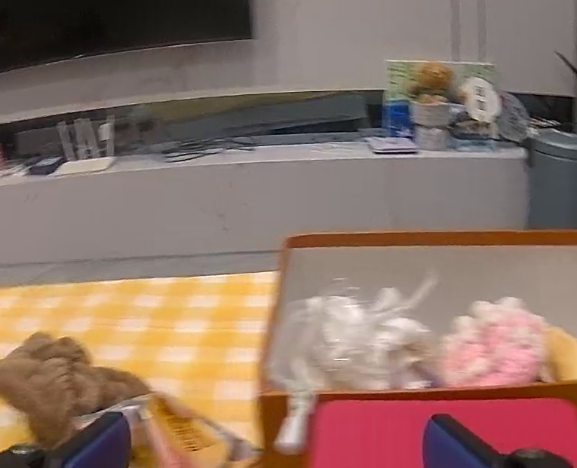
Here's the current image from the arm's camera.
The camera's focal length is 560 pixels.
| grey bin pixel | (x=563, y=179) |
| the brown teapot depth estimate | Not in view |
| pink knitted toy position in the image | (x=495, y=349) |
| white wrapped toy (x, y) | (x=356, y=338) |
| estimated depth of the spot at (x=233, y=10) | 1694 millimeters |
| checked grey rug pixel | Not in frame |
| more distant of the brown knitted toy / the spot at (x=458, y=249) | The spot at (x=458, y=249) |
